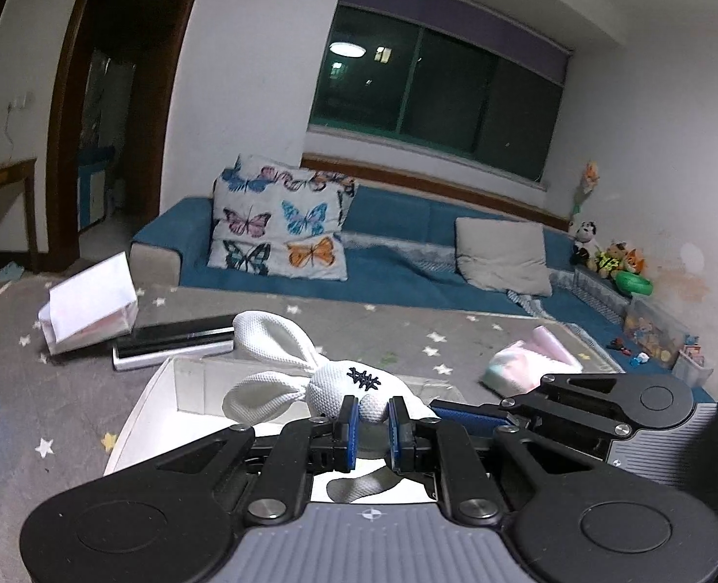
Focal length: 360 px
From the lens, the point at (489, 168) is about 2.48 meters away.
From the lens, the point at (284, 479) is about 0.07 meters away.
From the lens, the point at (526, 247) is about 1.88 meters away.
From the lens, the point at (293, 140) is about 1.76 meters away.
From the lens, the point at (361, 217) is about 1.82 meters away.
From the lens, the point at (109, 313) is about 0.32 meters away.
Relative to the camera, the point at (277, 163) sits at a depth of 1.61 meters.
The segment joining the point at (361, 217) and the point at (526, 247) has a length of 0.94 meters.
